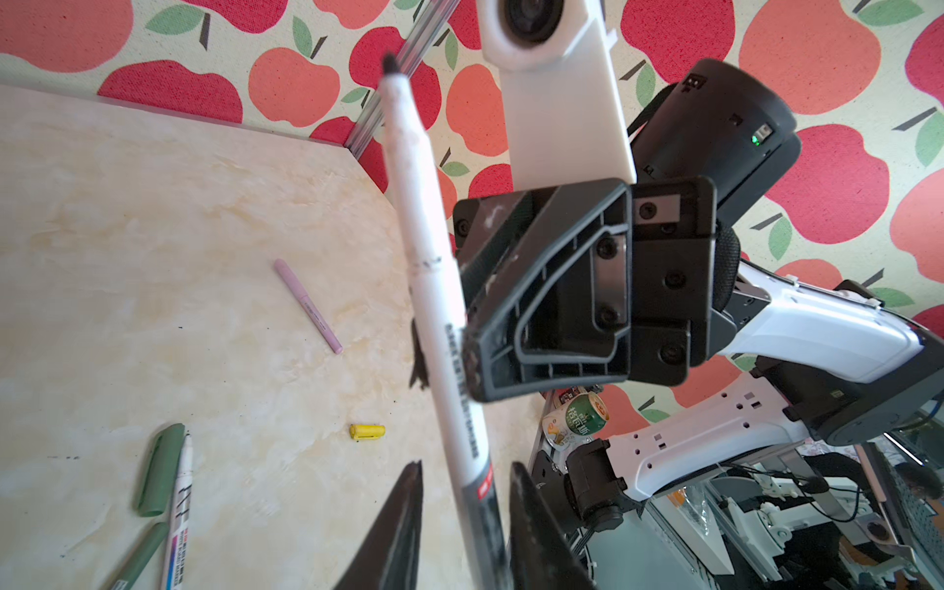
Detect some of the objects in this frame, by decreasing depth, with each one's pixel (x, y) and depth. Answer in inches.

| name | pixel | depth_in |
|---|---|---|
| pink pen | [291, 280] | 16.6 |
| yellow marker cap | [358, 432] | 14.3 |
| green marker | [141, 554] | 8.3 |

